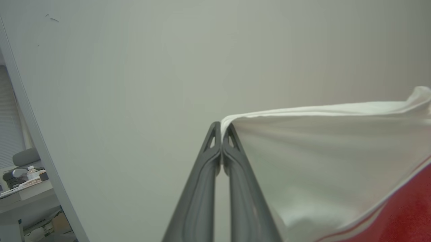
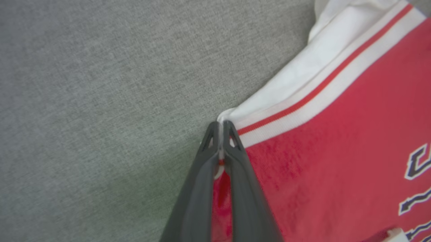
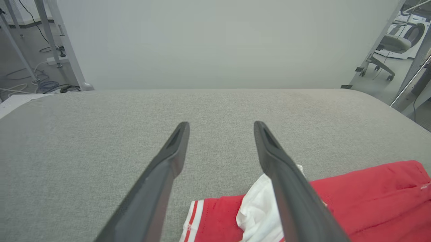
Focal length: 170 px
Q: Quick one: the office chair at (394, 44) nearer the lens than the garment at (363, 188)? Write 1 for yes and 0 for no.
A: 0
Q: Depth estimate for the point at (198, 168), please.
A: 250 mm
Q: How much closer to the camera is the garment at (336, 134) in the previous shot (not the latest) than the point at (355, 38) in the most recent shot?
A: 538 mm
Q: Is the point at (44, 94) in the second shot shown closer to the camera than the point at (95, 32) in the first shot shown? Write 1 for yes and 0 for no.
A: 1
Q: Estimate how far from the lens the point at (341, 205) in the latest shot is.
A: 224 mm
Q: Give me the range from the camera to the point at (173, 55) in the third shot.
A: 616 mm
